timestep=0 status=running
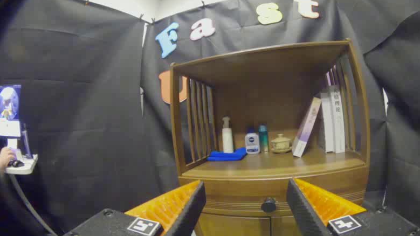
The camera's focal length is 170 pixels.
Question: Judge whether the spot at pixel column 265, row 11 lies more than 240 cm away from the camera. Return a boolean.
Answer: false

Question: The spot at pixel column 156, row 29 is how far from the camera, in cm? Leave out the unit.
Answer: 151.2

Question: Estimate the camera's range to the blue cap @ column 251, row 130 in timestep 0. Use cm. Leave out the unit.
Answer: 74.5

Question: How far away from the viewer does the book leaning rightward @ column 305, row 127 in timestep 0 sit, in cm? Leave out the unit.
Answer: 52.3

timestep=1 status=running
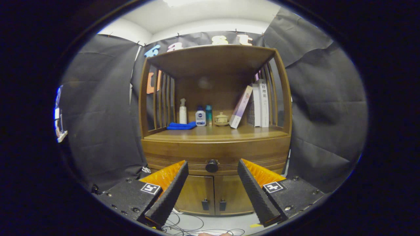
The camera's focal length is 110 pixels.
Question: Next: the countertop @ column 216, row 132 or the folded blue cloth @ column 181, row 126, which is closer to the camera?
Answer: countertop

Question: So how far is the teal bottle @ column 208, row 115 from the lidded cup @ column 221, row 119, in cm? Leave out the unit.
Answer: 9.2

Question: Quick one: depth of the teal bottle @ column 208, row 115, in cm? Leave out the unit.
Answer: 63.2

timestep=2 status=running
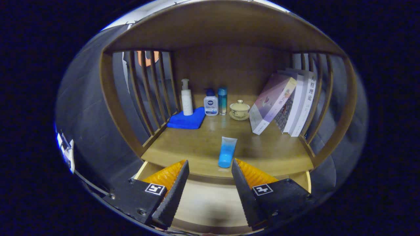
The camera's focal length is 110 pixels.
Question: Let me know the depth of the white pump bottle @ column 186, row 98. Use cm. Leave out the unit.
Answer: 43.4

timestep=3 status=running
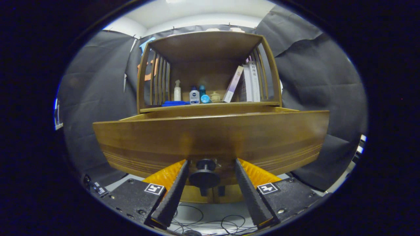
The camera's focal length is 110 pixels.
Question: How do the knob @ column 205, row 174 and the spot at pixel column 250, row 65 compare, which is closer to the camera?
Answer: knob @ column 205, row 174

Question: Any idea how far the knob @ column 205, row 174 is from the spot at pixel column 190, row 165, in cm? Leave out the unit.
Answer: 4.2

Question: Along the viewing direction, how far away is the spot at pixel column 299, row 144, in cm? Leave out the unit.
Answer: 14.1

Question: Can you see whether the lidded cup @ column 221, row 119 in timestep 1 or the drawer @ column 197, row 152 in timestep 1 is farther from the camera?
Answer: lidded cup

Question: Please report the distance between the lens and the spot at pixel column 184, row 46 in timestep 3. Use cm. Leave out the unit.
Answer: 42.8

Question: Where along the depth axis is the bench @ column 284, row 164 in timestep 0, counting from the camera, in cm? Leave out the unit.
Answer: 50.8

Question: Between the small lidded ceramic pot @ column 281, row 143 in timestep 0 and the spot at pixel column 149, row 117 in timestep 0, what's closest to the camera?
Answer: small lidded ceramic pot @ column 281, row 143 in timestep 0

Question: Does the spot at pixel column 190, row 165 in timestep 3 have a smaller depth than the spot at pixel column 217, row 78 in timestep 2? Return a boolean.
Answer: true

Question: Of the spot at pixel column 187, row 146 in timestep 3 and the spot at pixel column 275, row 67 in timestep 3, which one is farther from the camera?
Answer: spot at pixel column 275, row 67 in timestep 3

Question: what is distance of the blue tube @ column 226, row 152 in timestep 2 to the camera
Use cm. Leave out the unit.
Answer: 23.7

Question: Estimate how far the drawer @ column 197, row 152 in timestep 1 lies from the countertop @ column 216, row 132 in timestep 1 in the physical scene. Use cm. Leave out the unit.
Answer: 13.5

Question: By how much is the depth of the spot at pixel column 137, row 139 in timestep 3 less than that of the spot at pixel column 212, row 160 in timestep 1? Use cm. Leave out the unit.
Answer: 17.3

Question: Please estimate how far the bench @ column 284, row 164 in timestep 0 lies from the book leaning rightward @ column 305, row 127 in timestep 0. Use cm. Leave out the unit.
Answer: 16.1

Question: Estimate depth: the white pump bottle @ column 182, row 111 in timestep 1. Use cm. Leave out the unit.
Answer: 63.3

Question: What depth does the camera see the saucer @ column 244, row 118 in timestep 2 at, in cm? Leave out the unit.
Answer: 40.5

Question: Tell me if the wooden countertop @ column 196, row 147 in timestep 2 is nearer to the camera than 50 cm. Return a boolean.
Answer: true

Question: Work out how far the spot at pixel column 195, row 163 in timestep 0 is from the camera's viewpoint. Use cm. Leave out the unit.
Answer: 61.7

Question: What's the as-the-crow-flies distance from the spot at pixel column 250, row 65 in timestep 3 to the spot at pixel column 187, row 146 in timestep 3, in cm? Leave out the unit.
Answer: 56.8

